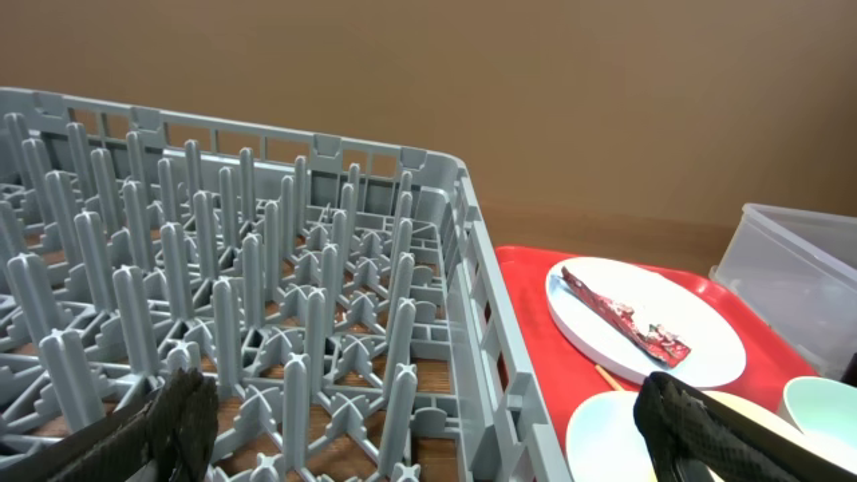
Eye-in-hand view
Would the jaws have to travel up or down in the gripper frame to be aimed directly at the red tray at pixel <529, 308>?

down

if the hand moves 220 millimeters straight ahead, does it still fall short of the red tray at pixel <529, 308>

yes

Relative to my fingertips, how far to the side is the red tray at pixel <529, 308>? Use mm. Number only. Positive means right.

+98

